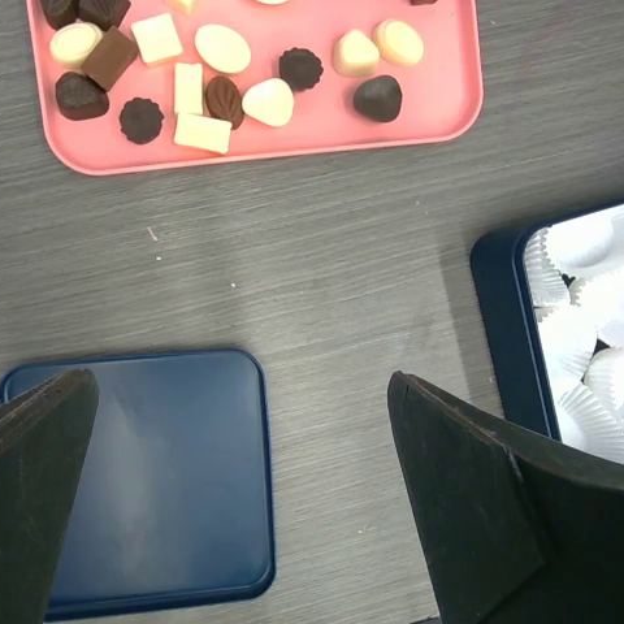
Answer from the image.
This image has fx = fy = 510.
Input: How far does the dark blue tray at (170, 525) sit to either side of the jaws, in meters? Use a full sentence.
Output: In the left-right direction, the dark blue tray at (170, 525) is displaced from the claw by 0.056 meters left.
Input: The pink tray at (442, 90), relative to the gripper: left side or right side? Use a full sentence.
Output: Relative to my fingers, the pink tray at (442, 90) is on my right.
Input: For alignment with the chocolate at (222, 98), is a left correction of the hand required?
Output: Yep.
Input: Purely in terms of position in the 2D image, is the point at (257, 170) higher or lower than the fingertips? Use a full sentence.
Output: In the 2D image, the point at (257, 170) appears higher than the fingertips.
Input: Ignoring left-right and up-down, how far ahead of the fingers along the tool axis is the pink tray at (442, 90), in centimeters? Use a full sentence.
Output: Only counting the approach direction, the pink tray at (442, 90) is forward of the fingertip plane by 27.8 centimeters.
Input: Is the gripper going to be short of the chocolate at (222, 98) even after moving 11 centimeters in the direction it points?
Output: Yep.
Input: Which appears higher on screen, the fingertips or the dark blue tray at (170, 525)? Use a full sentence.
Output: The fingertips are higher in the picture.
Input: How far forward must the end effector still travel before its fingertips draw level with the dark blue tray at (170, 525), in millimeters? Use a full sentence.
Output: Projected onto the approach axis, the distance from the fingertips to the dark blue tray at (170, 525) comes to 38 millimeters.
